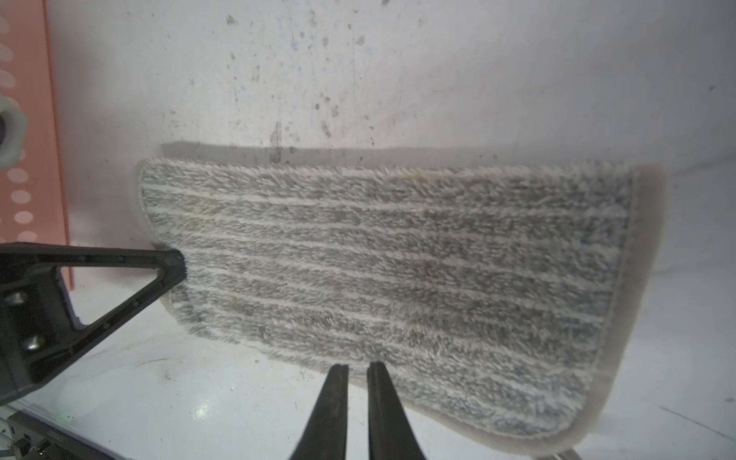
The scene depth at the spot at pixel 122,416 is 240 mm.
The spot at pixel 153,109 lies at a distance from the spot at pixel 352,60 of about 129 mm.
The camera is separated from the spot at pixel 513,353 by 114 mm.
From where the picture was taken, the spot at pixel 153,109 is about 157 mm away.
Checking the spot at pixel 534,334 against the spot at pixel 170,198, the farther from the camera turns out to be the spot at pixel 170,198.
